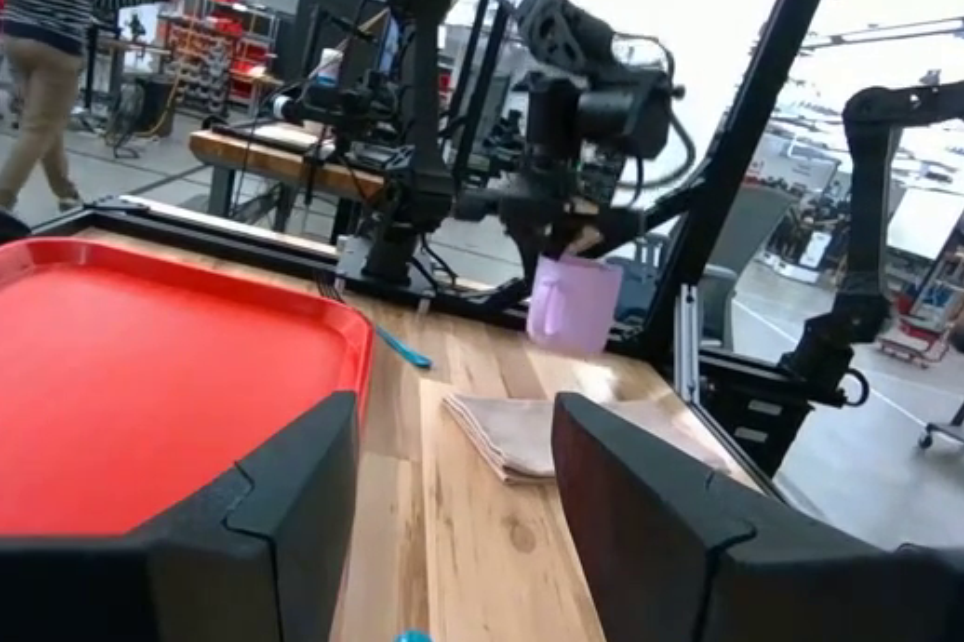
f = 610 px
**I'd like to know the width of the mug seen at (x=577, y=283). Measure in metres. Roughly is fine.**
About 0.08 metres across.

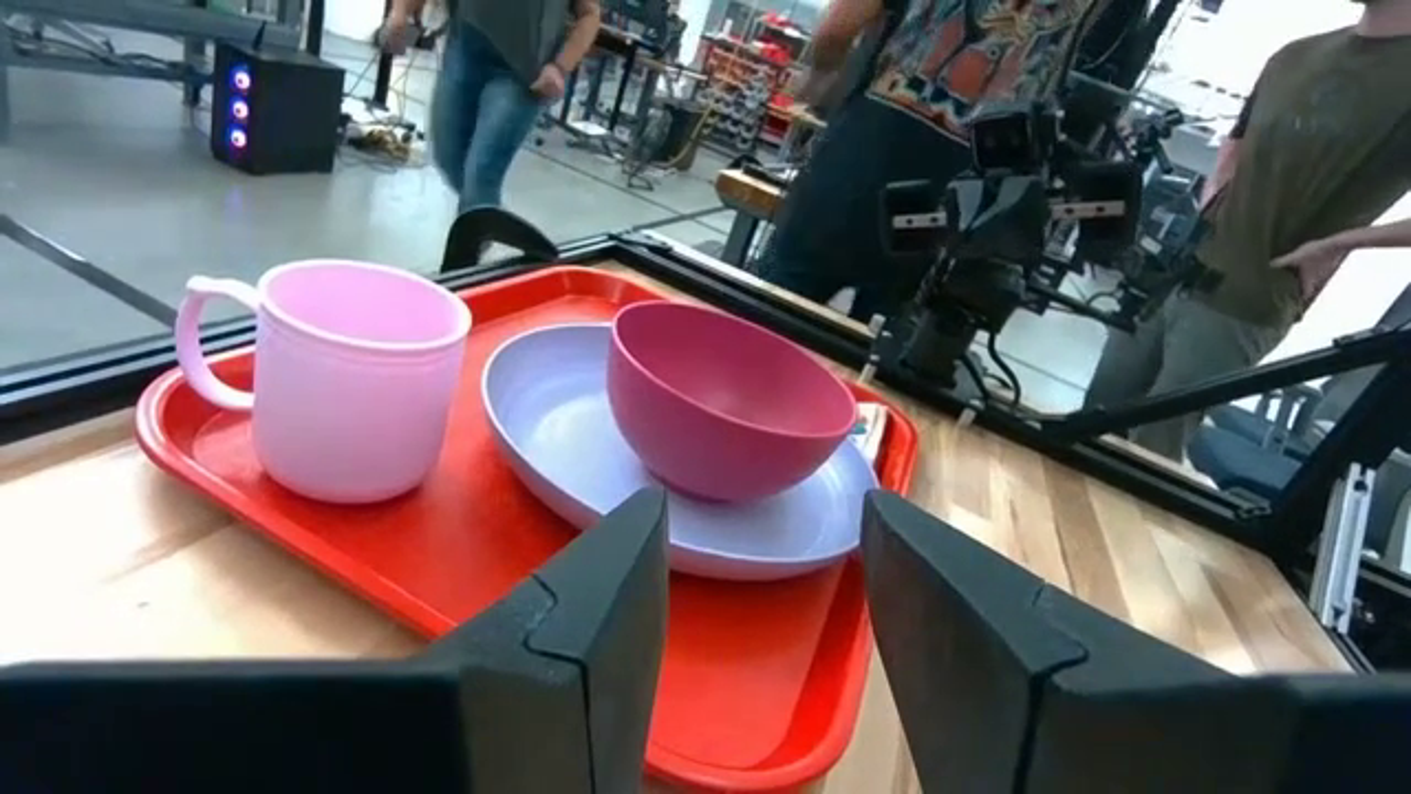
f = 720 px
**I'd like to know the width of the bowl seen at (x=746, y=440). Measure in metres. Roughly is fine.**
About 0.12 metres across.

